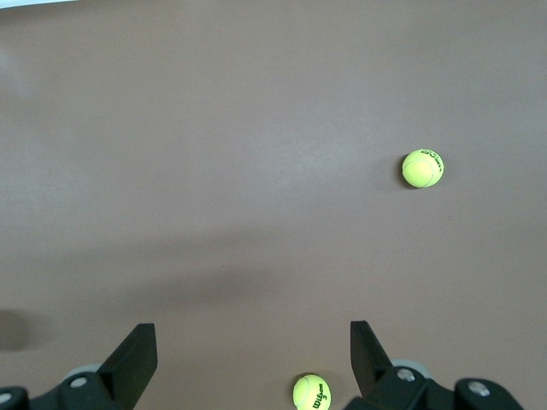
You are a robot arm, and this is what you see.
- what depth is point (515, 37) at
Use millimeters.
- It's roughly 598 millimeters from the lens.
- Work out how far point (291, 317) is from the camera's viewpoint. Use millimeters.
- Maybe 620 millimeters.
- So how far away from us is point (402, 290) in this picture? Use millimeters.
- Roughly 622 millimeters from the viewpoint.
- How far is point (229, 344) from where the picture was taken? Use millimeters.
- Roughly 619 millimeters from the viewpoint.
